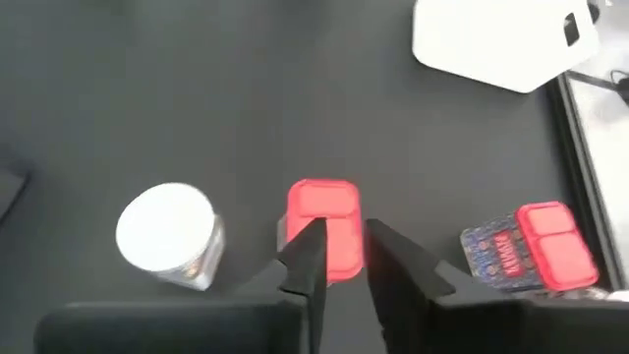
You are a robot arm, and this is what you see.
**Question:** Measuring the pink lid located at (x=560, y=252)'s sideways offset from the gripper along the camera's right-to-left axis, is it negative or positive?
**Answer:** negative

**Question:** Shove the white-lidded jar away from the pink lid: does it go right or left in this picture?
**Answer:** left

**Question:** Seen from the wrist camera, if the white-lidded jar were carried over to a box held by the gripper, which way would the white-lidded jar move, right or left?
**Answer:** right

